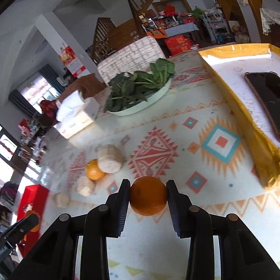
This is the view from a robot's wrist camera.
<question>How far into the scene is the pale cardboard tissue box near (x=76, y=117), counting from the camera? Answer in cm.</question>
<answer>Approximately 35.5 cm</answer>
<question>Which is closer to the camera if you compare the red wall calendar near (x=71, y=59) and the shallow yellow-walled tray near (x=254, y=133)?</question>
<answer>The shallow yellow-walled tray</answer>
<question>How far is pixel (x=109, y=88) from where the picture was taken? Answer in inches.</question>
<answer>Approximately 22.2 in</answer>
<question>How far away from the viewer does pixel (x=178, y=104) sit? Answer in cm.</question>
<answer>Approximately 22.2 cm</answer>
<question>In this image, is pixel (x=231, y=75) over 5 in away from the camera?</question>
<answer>Yes</answer>
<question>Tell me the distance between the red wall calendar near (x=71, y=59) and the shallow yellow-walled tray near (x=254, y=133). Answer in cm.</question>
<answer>Approximately 289.3 cm</answer>
